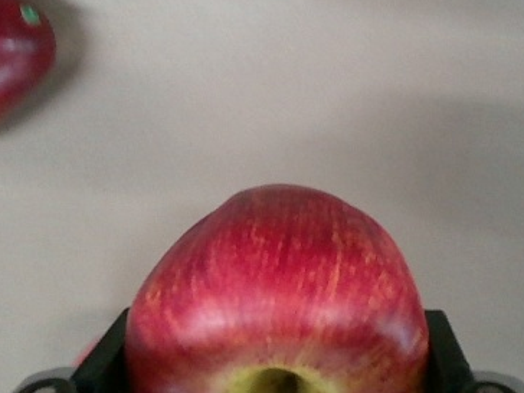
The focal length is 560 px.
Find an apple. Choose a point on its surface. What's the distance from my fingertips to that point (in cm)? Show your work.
Where the fingertips would meet: pixel (283, 348), depth ≈ 16.4 cm
Apple: pixel (277, 336), depth ≈ 11.1 cm
Forward = object depth − fingertip depth = 11.1 − 16.4 = -5.3 cm
Right of the fingertips ≈ 0.2 cm
Down from the fingertips ≈ -2.3 cm
Total distance = √(forward² + right² + down²) = √((-5.3)² + 0.2² + (-2.3)²) = 5.8 cm
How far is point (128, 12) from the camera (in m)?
0.297
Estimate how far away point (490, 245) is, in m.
0.328
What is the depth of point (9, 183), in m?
0.333
